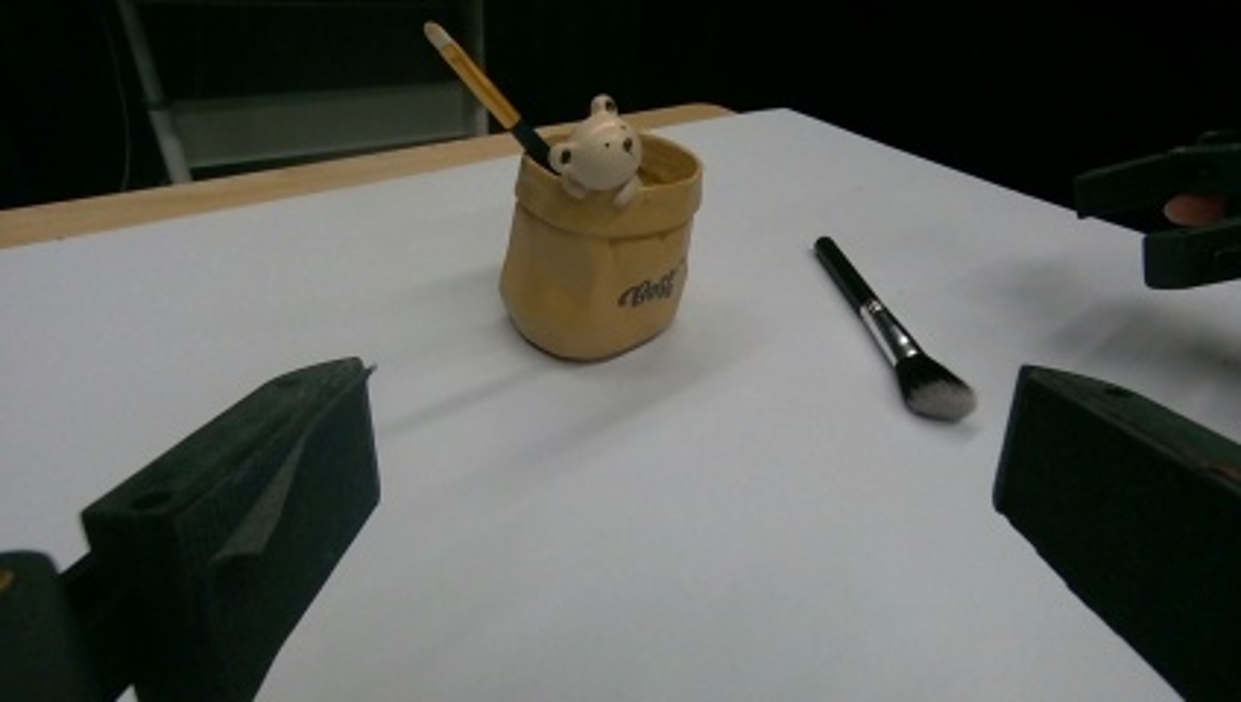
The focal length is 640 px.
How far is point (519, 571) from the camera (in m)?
0.190
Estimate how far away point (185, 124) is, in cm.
139.1
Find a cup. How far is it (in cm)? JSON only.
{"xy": [595, 258], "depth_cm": 24.5}
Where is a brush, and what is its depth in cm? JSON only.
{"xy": [938, 393], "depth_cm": 26.1}
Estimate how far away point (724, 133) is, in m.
0.561
